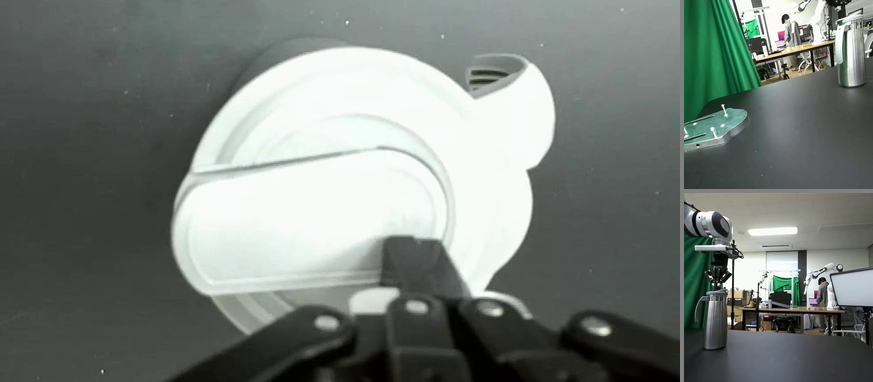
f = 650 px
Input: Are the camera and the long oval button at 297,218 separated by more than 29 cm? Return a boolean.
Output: false
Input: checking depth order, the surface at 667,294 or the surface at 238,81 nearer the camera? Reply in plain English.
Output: The surface at 667,294 and the surface at 238,81 differ in depth, and the closer of them is the surface at 238,81.
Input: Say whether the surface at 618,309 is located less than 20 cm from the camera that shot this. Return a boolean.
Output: false
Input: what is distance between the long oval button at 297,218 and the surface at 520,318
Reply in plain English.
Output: The real-world distance between the long oval button at 297,218 and the surface at 520,318 is approximately 6.4 cm.
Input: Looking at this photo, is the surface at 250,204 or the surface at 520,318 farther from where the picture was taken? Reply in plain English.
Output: Comparing how far the surface at 250,204 and the surface at 520,318 are from the camera, the farther is the surface at 250,204.
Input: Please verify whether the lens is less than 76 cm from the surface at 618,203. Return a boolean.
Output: true
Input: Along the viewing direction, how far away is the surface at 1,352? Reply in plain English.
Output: The surface at 1,352 appears at a camera distance of 41.3 cm.
